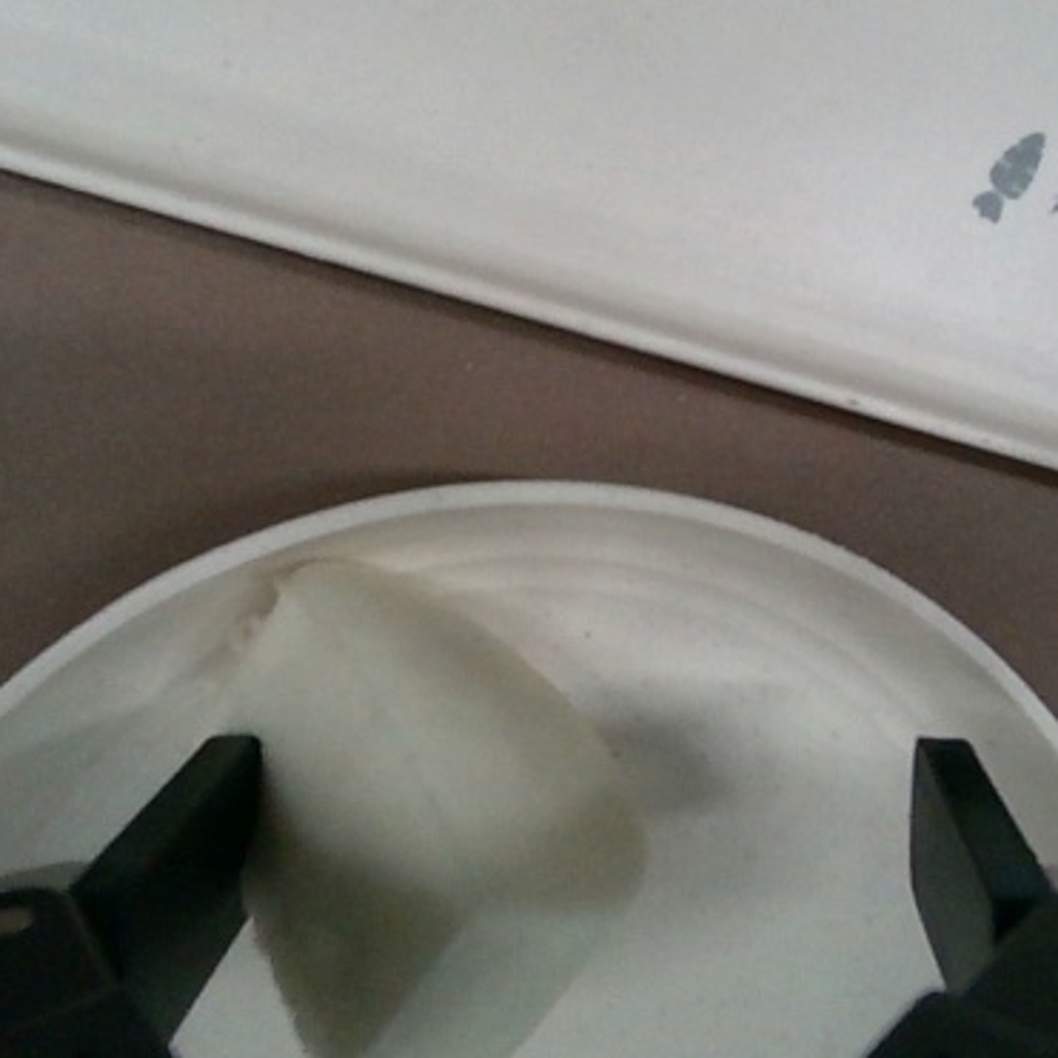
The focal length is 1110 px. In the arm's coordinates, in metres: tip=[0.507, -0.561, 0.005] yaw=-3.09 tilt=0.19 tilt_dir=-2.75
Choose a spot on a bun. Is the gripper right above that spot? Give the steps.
Bun: pixel (423, 788)
Spot straight below the gripper: (589, 803)
Gap right in the image ≈ -0.022 m
Gap up in the image ≈ 0.016 m
Image right, in the arm's axes = (cos(yaw), sin(yaw)) = (cos(-3.09), sin(-3.09)) = (-0.999, -0.052)
Image up, in the arm's axes = (-sin(yaw), cos(yaw)) = (0.052, -0.999)
Move = gap right × image right + gap up × image up = -0.022 × (-0.999, -0.052) + 0.016 × (0.052, -0.999) = (0.023, -0.015) m
Target = tip + move = (0.507, -0.561) + (0.023, -0.015) = (0.530, -0.576) m
Distance to move = √(0.023² + (-0.015)²) = 0.027 m
Lined up (within 0.02 m)? 0.027 ≥ 0.02, so no
